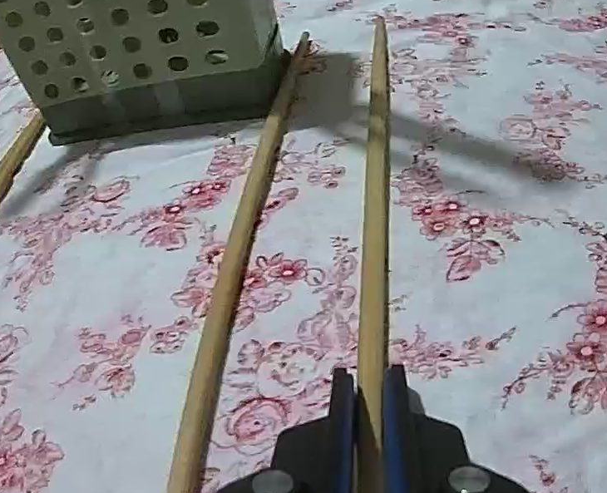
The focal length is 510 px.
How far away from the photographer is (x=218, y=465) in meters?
0.126

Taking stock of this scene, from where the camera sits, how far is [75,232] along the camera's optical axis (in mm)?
197

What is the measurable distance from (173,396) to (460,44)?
212mm

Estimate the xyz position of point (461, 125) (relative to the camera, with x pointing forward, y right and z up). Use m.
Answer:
(0.197, 0.063, 0.049)

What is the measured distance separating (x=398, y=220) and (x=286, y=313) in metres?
0.049

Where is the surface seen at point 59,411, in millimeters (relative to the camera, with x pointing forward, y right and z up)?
(145, -80, -52)

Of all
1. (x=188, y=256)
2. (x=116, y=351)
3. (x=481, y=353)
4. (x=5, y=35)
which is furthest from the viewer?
(x=5, y=35)

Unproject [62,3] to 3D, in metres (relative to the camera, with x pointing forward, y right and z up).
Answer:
(0.185, -0.106, 0.103)

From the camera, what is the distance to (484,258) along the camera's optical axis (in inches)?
5.96

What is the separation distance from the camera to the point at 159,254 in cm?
17.9

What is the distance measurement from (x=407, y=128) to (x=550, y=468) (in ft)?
0.462

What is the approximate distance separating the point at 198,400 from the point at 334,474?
66 millimetres

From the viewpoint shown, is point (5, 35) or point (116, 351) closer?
point (116, 351)

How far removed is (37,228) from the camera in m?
0.205

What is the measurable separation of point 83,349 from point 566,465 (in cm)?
15.0

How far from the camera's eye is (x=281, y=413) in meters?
0.132

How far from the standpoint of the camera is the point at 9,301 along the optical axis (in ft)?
0.593

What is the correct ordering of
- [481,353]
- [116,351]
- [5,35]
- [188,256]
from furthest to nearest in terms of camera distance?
[5,35], [188,256], [116,351], [481,353]

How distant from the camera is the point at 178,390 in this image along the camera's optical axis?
14.3 cm

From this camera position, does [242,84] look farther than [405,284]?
Yes

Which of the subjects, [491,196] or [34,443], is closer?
[34,443]

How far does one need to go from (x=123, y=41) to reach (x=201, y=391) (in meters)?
0.152

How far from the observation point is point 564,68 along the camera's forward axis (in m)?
0.215
